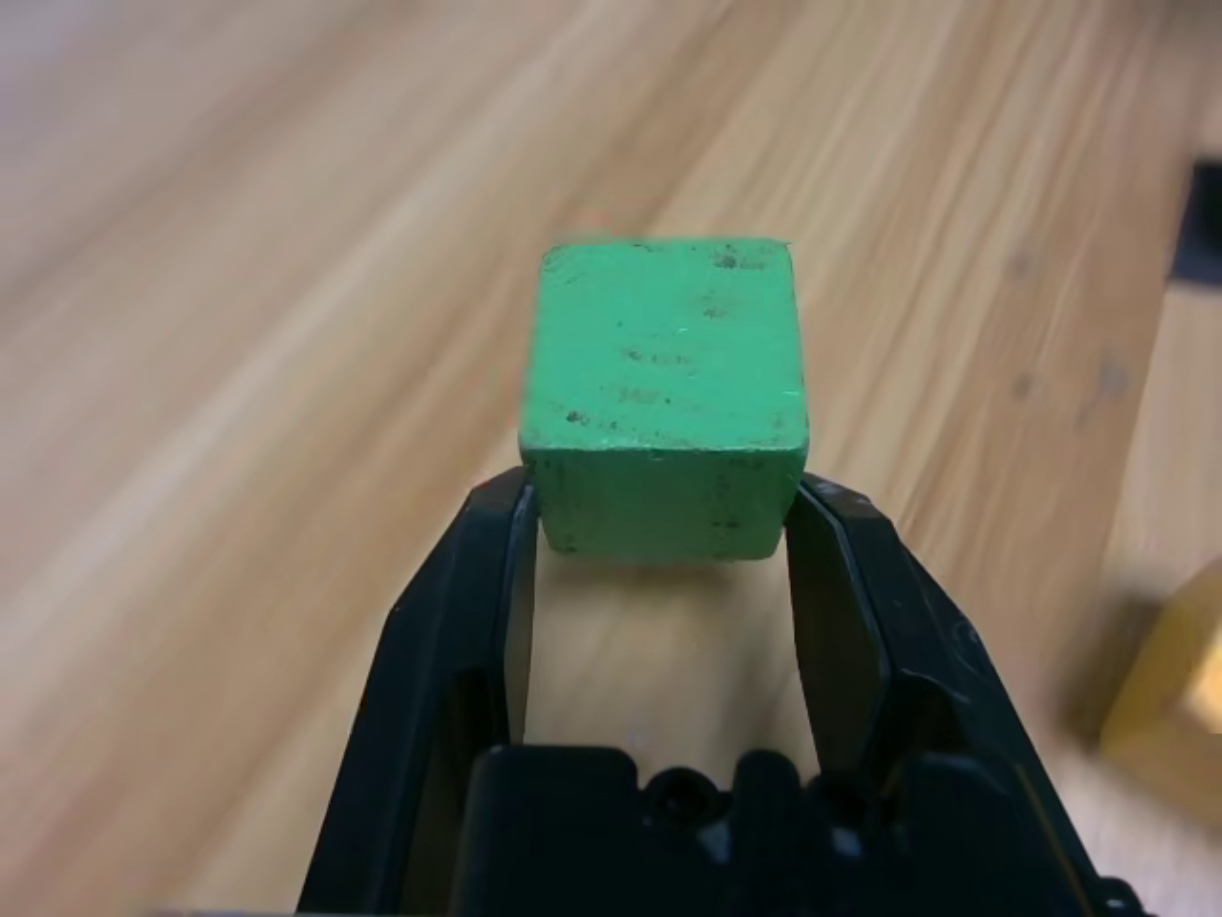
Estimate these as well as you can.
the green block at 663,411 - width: 0.039 m
